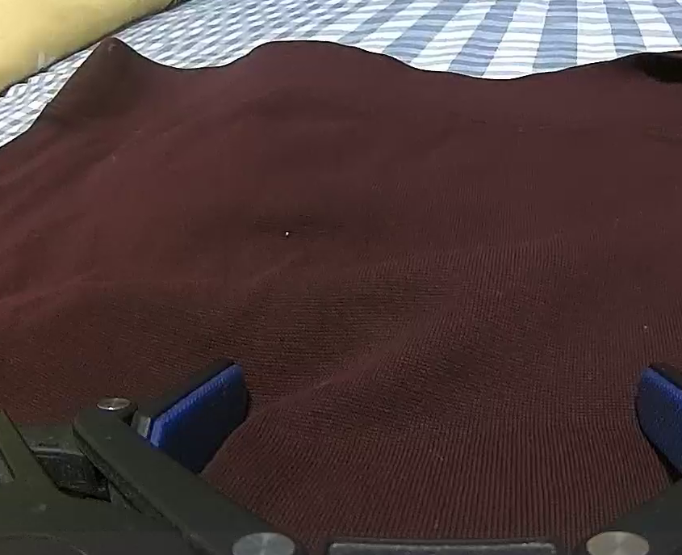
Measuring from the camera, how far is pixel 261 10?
0.736m

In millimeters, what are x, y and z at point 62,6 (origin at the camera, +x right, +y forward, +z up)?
(-386, 685, 343)

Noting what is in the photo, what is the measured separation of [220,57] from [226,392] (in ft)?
1.596

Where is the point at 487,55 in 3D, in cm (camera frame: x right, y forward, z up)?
(11.0, 43.2, 17.1)

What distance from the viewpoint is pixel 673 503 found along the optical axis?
6.0cm

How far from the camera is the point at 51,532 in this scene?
59 mm

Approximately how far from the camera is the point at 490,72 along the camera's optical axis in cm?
39.5

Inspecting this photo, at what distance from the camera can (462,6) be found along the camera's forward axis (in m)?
0.596

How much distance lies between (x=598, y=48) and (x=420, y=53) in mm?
146

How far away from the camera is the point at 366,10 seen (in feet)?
2.078

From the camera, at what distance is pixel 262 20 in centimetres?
66.7

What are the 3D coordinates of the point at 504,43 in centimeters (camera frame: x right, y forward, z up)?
(13.0, 45.6, 19.2)

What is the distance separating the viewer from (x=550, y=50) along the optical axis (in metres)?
0.431

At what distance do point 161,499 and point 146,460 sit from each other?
10 mm

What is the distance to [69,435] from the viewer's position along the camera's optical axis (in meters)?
0.089

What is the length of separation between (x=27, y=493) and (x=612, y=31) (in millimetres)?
554
